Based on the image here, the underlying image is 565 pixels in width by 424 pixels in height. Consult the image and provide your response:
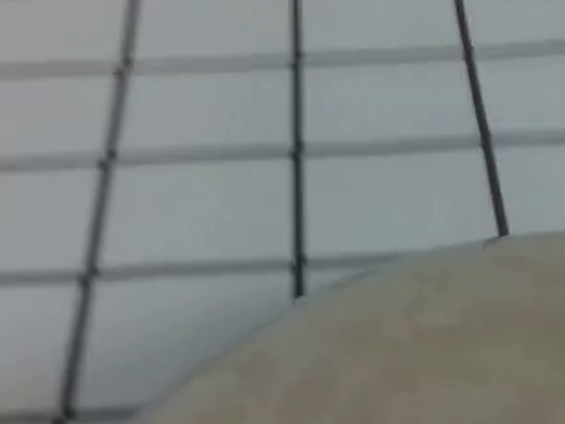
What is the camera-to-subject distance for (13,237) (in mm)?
319

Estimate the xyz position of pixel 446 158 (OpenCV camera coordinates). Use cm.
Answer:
(4.9, -1.6, 33.2)

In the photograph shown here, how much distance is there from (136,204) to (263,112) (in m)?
0.055

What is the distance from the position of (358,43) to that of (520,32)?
5.6 centimetres

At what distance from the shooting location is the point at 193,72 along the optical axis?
375 mm

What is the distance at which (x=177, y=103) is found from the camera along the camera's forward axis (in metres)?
0.363

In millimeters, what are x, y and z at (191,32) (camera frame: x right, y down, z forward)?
(-31, -62, 393)

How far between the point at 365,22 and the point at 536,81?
0.067m

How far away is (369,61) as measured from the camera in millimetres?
374

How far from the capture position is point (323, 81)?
36.6cm

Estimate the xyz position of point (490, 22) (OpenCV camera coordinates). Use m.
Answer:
(0.072, -0.066, 0.385)

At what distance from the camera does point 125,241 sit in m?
0.314

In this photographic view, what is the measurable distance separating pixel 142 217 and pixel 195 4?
11.3 centimetres

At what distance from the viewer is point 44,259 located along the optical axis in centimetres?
31.1

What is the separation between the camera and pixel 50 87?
37.3 centimetres

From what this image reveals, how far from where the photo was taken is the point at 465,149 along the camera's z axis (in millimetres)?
334
